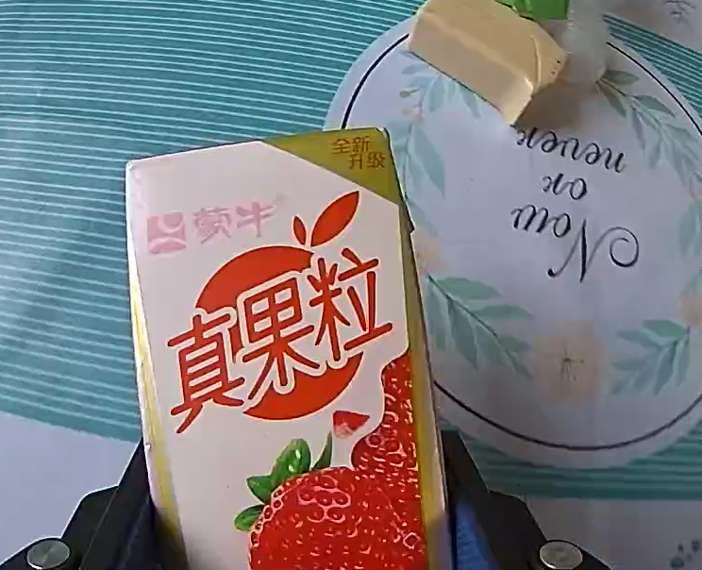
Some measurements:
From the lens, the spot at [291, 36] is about 21.9 cm away.
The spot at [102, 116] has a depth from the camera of 19.7 cm.
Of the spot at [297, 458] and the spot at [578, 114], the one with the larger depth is the spot at [578, 114].
